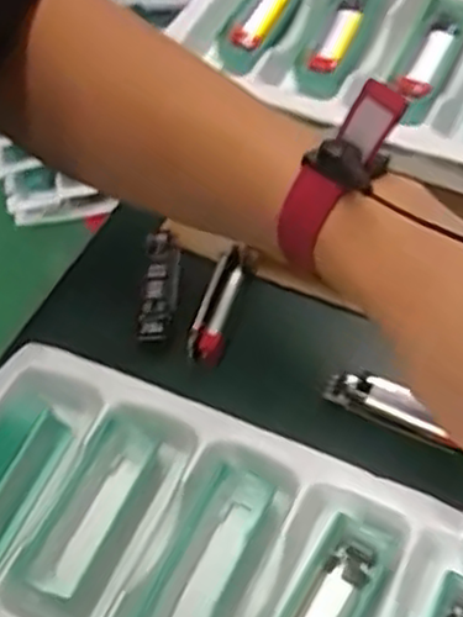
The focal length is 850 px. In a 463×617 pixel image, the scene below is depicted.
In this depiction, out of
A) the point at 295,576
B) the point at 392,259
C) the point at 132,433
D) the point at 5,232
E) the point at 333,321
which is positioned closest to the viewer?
the point at 392,259

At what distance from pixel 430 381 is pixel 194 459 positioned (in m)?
0.118

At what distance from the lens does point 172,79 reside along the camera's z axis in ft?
1.188

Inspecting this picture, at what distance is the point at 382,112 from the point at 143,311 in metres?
0.171

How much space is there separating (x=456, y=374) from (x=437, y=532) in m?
0.078

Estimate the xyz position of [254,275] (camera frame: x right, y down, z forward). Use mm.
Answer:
(13, -17, 456)

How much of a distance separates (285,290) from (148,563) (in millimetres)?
161

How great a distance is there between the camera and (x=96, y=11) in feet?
1.215

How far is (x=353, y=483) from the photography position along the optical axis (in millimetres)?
362

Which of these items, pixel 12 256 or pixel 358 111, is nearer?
pixel 358 111

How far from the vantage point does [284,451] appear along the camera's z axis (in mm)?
375

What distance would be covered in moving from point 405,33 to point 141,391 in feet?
0.799

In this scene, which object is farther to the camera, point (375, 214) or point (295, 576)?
point (295, 576)

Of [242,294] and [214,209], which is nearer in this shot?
[214,209]

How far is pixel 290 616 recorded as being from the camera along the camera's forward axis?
34.1cm

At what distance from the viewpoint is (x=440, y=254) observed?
0.307m

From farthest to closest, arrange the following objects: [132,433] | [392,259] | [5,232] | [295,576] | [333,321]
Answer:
[5,232]
[333,321]
[132,433]
[295,576]
[392,259]

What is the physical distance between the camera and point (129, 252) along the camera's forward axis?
1.481 ft

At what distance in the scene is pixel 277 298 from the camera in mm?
456

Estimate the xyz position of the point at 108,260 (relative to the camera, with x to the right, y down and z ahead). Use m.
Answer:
(-0.064, -0.025, 0.454)

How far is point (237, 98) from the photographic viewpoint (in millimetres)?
356

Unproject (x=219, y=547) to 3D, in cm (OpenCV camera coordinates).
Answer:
(-0.5, 10.6, 37.8)

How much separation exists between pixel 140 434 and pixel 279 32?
0.239 metres
